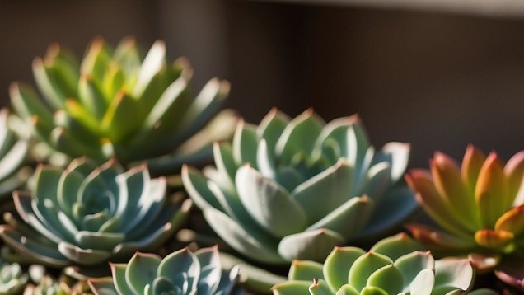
### From the camera, how far is the succulent arrangement? A rough figure will do.
85 cm.

### In this picture, how far from the camera is the pale green echeveria near (x=300, y=188)? A rough figure will do.
84 cm.

### Where along the depth axis is the surface at (x=448, y=197), counting from the camera? A rough figure will do.
85 cm.

### What is the depth value of the surface at (x=17, y=280)? A rough figure will do.
90 cm.

### Check whether the distance from the camera to the surface at (x=19, y=133) exceeds 43 cm. Yes or no?
Yes.

